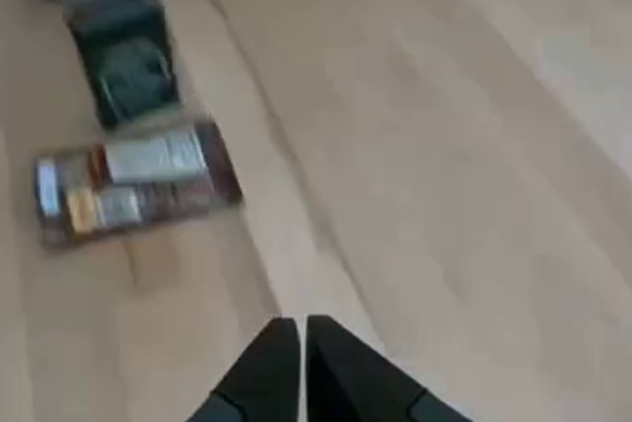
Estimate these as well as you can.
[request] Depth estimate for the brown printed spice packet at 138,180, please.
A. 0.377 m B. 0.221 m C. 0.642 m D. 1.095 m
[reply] A.
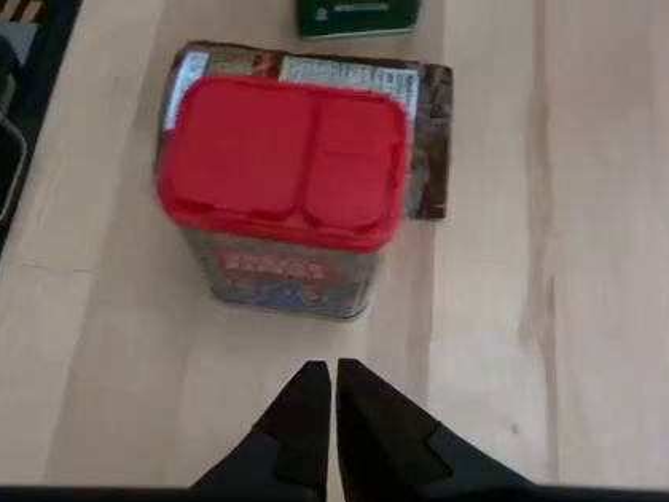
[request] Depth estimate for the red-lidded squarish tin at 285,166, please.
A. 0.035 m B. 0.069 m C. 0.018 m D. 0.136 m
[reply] D.
